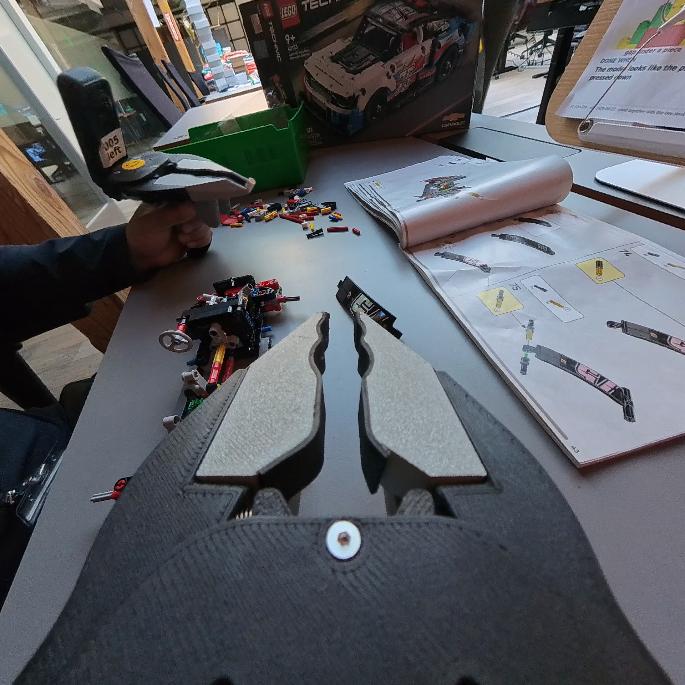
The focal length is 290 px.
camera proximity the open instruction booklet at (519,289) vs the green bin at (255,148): The open instruction booklet
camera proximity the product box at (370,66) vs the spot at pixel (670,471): The spot at pixel (670,471)
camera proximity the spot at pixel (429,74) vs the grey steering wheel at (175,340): The grey steering wheel at (175,340)
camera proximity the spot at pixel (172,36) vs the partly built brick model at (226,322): The partly built brick model at (226,322)
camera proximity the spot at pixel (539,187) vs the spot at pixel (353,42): The spot at pixel (539,187)
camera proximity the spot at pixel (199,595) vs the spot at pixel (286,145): The spot at pixel (199,595)
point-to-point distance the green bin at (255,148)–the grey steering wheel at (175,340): 0.461 meters
